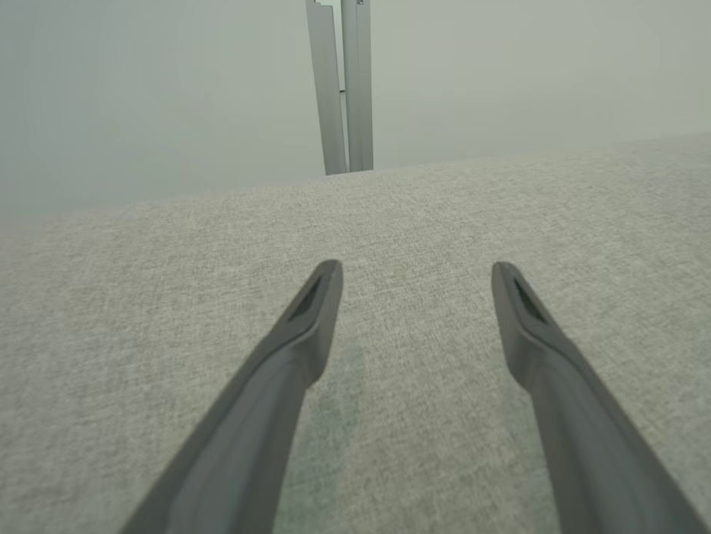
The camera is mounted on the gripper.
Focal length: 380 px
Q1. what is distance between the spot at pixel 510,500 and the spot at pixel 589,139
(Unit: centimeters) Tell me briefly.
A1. 76.4 centimeters or so.

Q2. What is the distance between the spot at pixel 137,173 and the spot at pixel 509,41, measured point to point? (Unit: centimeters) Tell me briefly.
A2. Roughly 55.8 centimeters.

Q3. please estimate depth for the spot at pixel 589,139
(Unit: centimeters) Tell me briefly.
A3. 65.1 centimeters from the camera.

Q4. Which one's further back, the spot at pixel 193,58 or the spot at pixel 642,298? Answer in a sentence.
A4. My answer is the spot at pixel 193,58.

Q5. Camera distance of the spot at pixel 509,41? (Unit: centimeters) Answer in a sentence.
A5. That's 52.1 centimeters.

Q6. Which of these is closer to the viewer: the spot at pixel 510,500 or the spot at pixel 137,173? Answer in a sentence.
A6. The spot at pixel 510,500 is nearer the lens.

